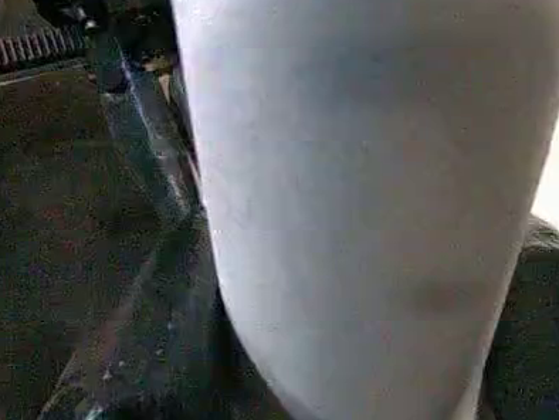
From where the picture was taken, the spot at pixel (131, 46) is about 164 mm away.
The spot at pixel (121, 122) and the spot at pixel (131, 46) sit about 23 mm from each other.
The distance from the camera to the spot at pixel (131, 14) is 162 mm.
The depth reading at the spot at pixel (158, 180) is 159 mm.
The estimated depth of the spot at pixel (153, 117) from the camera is 160 mm.
